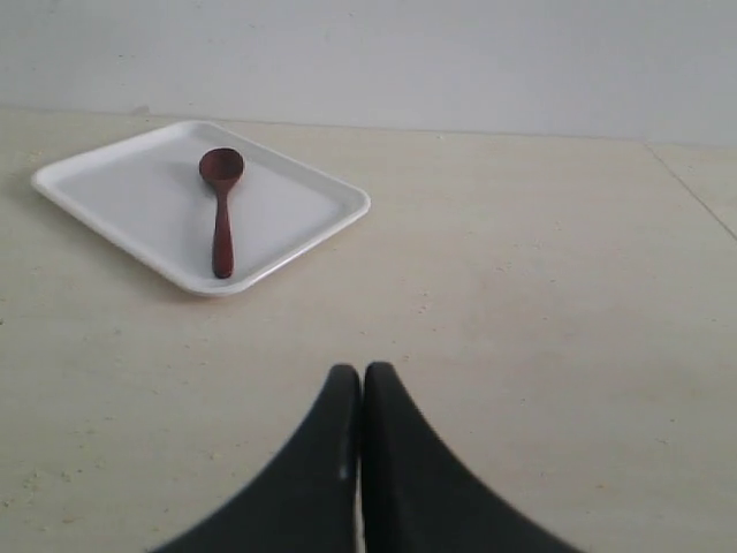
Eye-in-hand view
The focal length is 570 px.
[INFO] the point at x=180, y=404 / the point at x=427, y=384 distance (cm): 14.7
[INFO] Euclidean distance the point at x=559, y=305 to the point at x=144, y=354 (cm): 29.1
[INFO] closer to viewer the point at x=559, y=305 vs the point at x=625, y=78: point at x=559, y=305
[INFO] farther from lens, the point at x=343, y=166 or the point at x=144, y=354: point at x=343, y=166
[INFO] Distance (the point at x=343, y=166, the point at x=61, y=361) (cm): 32.6
